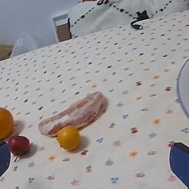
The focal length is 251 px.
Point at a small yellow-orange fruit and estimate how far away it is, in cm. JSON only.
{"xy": [68, 138], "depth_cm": 24.9}
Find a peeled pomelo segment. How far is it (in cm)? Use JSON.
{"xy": [74, 114], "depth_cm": 27.9}
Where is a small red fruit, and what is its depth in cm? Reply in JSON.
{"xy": [19, 144], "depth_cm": 26.3}
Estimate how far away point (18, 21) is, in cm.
179.6
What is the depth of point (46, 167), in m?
0.247
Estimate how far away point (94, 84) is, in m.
0.357
